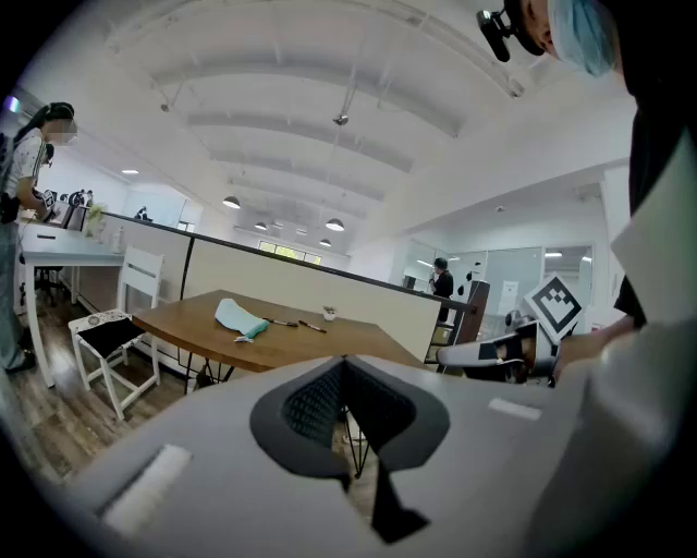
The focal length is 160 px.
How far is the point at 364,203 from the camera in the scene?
4.88 meters

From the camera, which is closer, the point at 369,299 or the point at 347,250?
the point at 369,299

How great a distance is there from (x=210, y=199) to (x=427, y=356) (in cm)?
628.3

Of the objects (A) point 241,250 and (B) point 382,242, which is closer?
(A) point 241,250

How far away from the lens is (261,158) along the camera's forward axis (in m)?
3.54

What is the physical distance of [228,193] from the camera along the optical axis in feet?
14.72

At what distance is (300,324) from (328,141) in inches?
150.16

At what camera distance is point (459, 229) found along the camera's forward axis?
10.286 feet

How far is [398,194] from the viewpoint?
3.87 meters

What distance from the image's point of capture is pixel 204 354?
0.31 metres

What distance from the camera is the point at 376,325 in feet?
3.38

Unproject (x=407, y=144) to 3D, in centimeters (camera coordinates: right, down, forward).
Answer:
(124.6, -257.5, 260.7)

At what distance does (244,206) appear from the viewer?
5.32m

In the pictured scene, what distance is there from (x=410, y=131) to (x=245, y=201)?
558.8cm

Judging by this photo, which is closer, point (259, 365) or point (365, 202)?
point (259, 365)

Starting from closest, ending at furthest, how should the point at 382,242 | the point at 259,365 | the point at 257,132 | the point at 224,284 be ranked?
the point at 259,365 → the point at 224,284 → the point at 257,132 → the point at 382,242

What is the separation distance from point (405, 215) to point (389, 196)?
1.37 meters

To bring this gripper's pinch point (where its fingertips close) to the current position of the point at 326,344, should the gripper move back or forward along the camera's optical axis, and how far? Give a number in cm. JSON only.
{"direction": "forward", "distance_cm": 45.4}

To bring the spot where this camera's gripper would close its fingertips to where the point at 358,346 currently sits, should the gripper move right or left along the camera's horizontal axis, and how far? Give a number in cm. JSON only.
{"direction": "right", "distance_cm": 4.9}

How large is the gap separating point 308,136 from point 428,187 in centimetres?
270.2

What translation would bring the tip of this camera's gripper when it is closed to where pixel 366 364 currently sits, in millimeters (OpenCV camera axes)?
(6, 4, -13)

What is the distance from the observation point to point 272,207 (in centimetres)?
553.8

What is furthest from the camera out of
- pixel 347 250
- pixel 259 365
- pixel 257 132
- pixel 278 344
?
pixel 347 250

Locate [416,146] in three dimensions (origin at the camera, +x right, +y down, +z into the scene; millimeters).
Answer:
(1422, -2540, 2597)

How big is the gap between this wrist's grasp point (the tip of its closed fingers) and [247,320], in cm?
52.6

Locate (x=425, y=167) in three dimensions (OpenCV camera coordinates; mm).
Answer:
(1655, -2213, 2811)

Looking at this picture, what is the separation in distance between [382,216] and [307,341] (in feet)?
15.15
